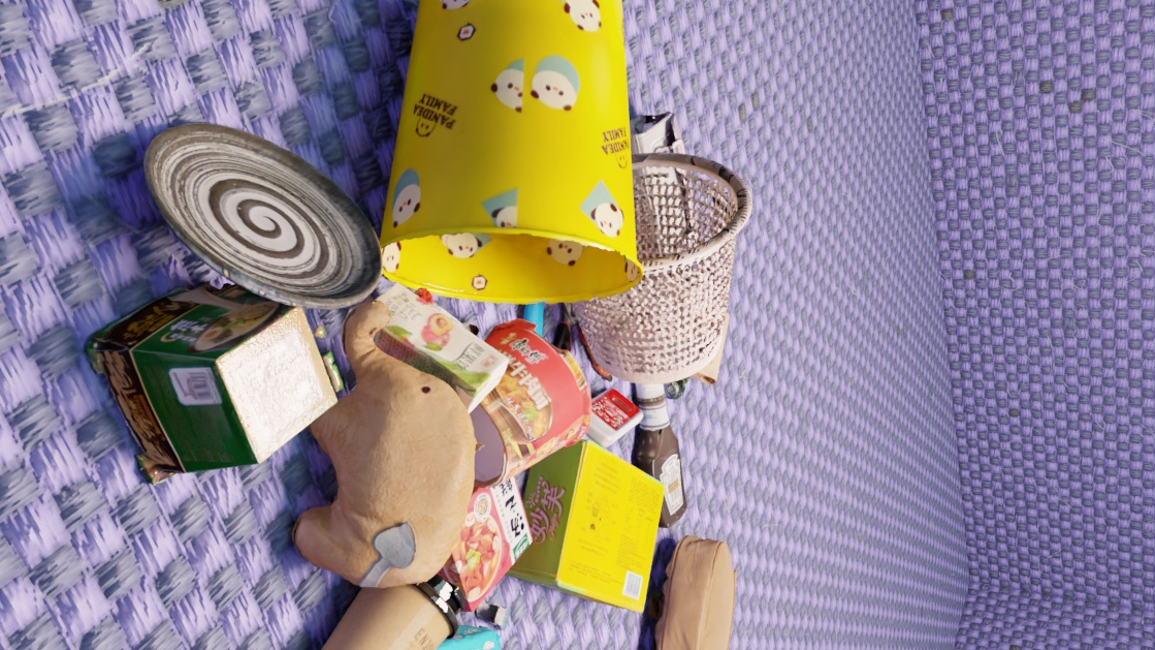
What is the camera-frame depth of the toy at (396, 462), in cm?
76.4
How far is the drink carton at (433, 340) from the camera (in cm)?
80.7
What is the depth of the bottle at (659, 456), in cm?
124.1
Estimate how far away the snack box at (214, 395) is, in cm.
64.1
